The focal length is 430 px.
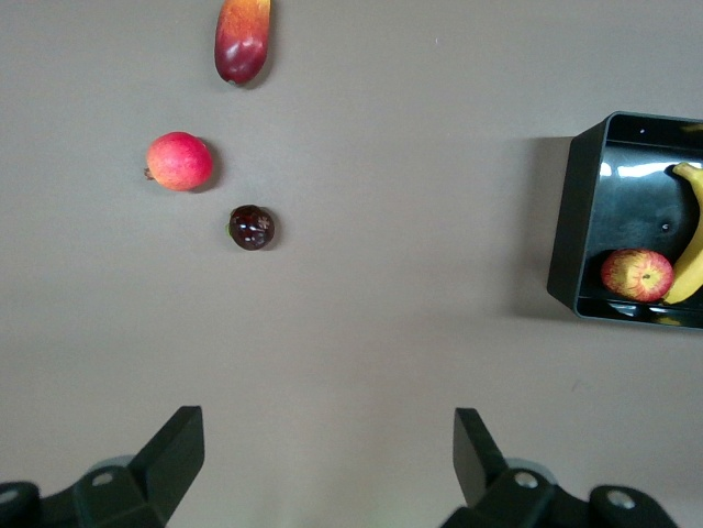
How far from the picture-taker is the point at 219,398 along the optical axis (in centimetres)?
64.1

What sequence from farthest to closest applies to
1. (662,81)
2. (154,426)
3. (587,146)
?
1. (154,426)
2. (662,81)
3. (587,146)

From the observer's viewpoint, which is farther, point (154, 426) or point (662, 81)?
point (154, 426)

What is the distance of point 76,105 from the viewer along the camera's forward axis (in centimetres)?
58.8

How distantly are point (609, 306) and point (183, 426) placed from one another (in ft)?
2.020

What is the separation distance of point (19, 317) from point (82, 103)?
0.329 meters

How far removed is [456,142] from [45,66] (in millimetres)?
575

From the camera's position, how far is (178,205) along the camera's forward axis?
23.75 inches

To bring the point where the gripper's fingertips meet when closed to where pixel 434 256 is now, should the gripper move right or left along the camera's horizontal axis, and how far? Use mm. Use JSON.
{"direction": "right", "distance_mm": 123}

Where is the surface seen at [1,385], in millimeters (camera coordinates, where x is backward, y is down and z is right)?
(-646, 178, -540)

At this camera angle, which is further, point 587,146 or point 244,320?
point 244,320

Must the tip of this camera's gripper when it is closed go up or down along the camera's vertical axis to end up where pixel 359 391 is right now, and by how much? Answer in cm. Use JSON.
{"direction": "down", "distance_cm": 12.0}

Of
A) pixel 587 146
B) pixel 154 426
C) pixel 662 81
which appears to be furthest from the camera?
pixel 154 426

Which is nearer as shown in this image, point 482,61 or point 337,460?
point 482,61

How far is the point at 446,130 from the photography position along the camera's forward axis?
58.1cm

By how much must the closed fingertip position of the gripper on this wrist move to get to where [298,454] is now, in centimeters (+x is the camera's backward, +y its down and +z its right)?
(-48.6, 22.3, -7.7)

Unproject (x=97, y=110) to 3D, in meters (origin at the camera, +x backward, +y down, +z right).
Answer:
(-0.588, -0.220, -0.360)

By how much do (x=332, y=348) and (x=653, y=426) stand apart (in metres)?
0.493

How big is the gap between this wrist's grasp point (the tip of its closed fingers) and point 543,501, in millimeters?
86

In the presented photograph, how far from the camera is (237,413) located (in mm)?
644

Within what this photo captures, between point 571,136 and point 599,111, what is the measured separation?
48 mm

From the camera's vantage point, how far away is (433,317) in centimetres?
61.6

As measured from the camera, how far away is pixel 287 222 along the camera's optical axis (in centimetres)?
60.3

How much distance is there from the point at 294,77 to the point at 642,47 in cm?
46.5

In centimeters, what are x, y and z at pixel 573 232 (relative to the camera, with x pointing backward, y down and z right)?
(-53.6, -4.6, 27.7)

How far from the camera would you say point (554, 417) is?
2.074ft

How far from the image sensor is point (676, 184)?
584mm
